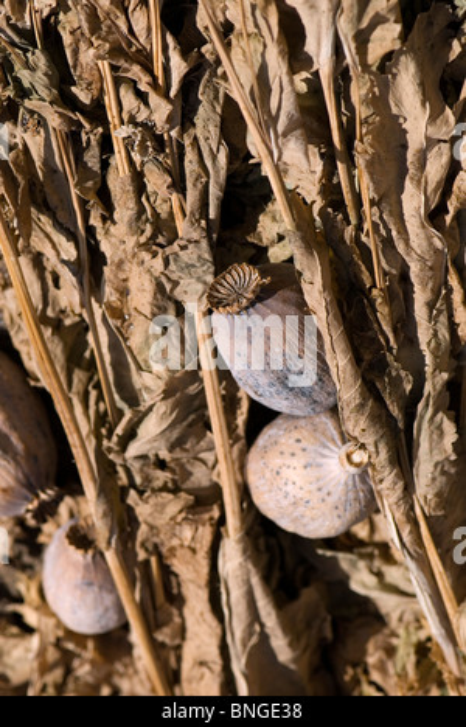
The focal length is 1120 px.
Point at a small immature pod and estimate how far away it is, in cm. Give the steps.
Position in the image: (79, 583)
Opposite edges: (59, 528), (98, 634)
Apparent span = √((98 - 59)² + (634 - 528)²) = 113 px
Real span ≈ 3.9 cm
Depth = focal length × real span / apparent span = 1120 × 3.9 / 113 = 38.7 cm
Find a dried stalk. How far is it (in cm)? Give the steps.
Position in the image: (84, 278)
Opposite edges: (62, 132), (112, 427)
Apparent span = √((112 - 62)² + (427 - 132)²) = 299 px
Real span ≈ 9.2 cm
Depth = focal length × real span / apparent span = 1120 × 9.2 / 299 = 34.5 cm
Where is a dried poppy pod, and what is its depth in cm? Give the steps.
Position in the image: (271, 339)
Opposite edges: (232, 266), (311, 413)
Apparent span = √((311 - 232)² + (413 - 266)²) = 167 px
Real span ≈ 5.0 cm
Depth = focal length × real span / apparent span = 1120 × 5.0 / 167 = 33.5 cm
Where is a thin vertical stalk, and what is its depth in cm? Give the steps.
Position in the image: (219, 429)
Opposite edges: (199, 311), (236, 536)
Apparent span = √((236 - 199)² + (536 - 311)²) = 228 px
Real span ≈ 7.5 cm
Depth = focal length × real span / apparent span = 1120 × 7.5 / 228 = 36.8 cm
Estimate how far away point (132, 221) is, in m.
0.34
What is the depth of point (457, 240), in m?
0.33
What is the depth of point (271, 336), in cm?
33.4
